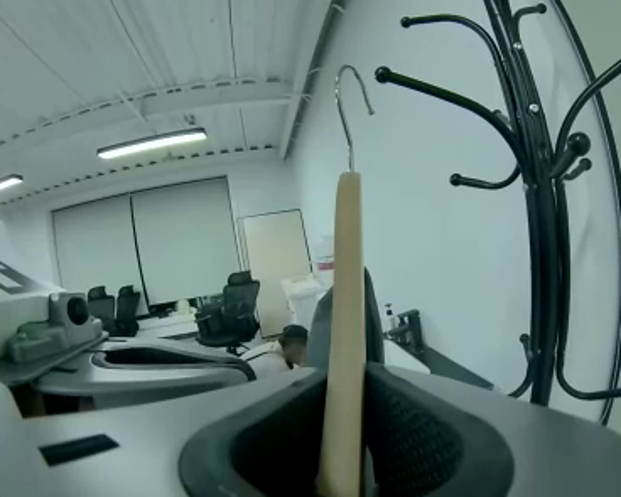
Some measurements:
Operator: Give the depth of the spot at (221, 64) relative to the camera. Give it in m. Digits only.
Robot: 1.90
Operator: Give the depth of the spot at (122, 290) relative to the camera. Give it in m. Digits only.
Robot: 3.75
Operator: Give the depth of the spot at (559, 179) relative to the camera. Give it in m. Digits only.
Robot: 0.22
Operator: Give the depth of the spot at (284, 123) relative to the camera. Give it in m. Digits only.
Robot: 3.16
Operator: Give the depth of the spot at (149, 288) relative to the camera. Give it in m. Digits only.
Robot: 3.91
